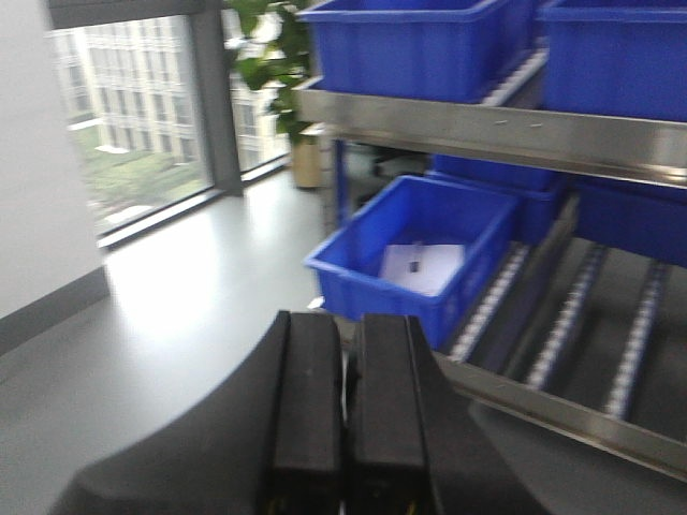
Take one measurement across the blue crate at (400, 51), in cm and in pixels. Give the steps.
True size ≈ 46.7 cm
Endpoints: (317, 51), (529, 51)
Size in the image = 529 - 317 = 212 px
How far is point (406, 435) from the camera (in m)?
0.078
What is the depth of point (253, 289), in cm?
184.0
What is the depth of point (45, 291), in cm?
166.7
